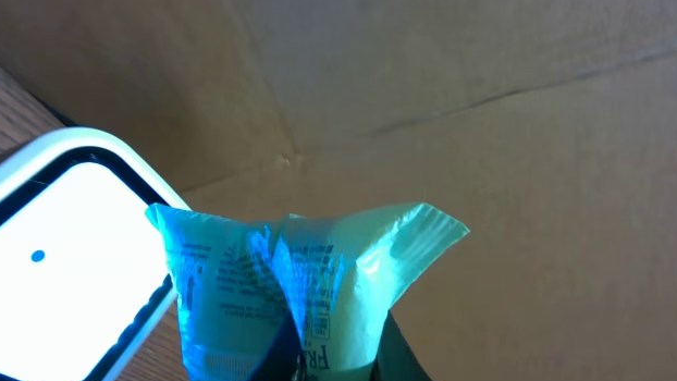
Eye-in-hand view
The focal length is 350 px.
Q1. As seen in the photo, which lies farther from the camera: point (378, 176) or point (489, 289)? Format: JSON
A1. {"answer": "point (489, 289)"}

Q2. Report the point-to-point distance between point (489, 289) and point (32, 181). Answer in centimetres. Format: JSON
A2. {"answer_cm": 30.6}

Q3. Work out how far point (32, 181) is from the camera's viewpoint. Answer in centimetres. Format: JSON
A3. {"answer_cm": 12.1}

Q4. Could you tell me how far apart point (666, 211) and point (270, 47) really are, in centimetres? Format: JSON
A4. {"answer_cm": 26.4}

Q5. From where this photo was taken, how far away is point (270, 47), in centimetres? Format: JSON
A5. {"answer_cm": 18.5}

